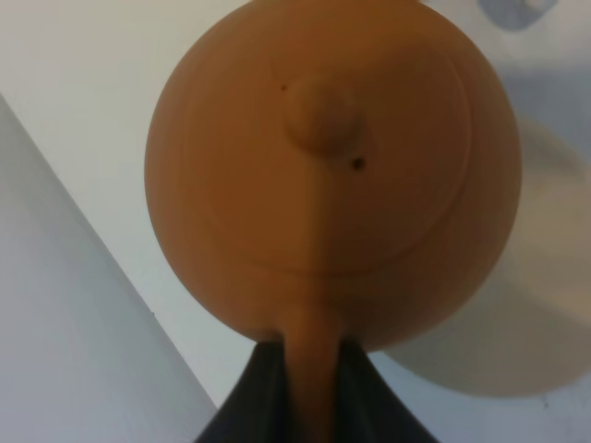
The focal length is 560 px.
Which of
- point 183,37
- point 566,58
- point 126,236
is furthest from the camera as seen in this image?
point 126,236

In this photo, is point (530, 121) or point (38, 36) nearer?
point (530, 121)

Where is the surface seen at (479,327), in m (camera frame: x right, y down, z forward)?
(0.066, 0.039, 0.200)

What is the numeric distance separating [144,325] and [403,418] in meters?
0.28

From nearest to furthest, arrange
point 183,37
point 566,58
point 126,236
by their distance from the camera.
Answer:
1. point 566,58
2. point 183,37
3. point 126,236

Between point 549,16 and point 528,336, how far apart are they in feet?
0.33

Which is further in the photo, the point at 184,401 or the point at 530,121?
the point at 184,401

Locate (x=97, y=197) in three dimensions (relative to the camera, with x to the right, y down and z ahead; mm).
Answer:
(-110, -11, 316)

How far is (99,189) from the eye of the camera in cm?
31.2

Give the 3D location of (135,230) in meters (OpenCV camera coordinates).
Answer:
(-0.087, 0.007, 0.308)

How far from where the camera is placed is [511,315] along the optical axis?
0.623 feet

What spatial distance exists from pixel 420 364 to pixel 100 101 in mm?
193

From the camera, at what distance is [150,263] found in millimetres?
313

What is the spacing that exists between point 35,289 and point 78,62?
0.468 ft

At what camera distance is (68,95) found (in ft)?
0.96

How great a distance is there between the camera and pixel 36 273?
0.34 metres

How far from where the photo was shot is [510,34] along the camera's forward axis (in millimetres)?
161

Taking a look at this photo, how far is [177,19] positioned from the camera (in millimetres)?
227

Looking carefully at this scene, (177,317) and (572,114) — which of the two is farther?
(177,317)

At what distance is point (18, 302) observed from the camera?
1.100 ft

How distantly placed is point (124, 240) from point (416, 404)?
0.18 metres

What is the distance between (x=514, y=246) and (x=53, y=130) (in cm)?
25.0

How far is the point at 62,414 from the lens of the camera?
13.55 inches
